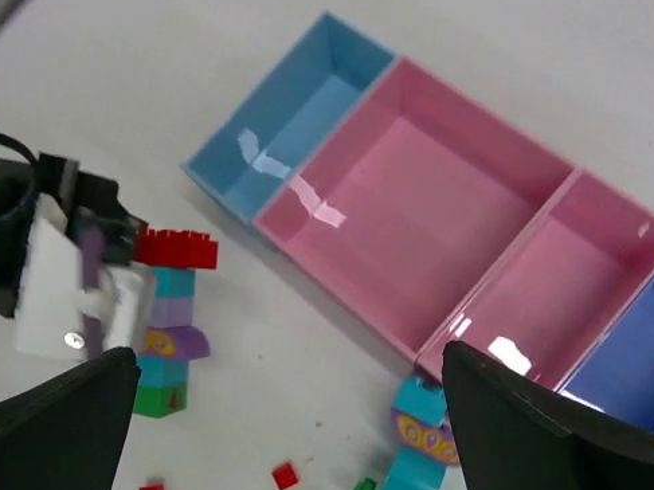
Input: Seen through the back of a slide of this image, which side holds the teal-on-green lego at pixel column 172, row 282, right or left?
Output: right
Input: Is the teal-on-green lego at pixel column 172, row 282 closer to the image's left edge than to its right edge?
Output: yes
